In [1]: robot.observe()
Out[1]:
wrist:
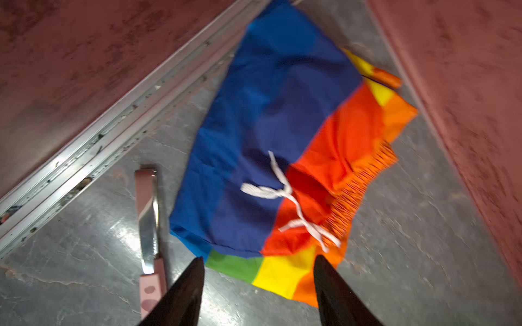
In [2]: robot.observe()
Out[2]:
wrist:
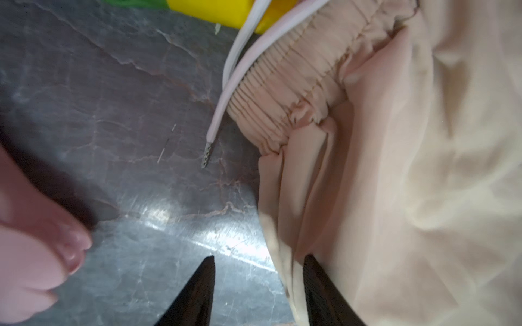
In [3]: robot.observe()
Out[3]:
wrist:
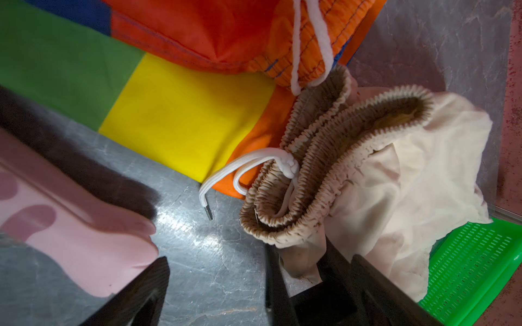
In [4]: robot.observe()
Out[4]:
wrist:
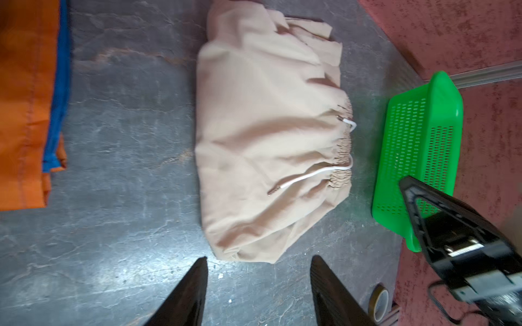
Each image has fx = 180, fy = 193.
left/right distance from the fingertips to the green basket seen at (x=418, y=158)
Right 336 millimeters
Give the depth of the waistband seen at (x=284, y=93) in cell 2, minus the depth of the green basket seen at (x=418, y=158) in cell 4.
-288 millimeters
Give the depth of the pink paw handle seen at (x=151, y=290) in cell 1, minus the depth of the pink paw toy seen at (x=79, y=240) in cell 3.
116 millimeters
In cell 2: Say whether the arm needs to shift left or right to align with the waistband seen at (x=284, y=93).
Right
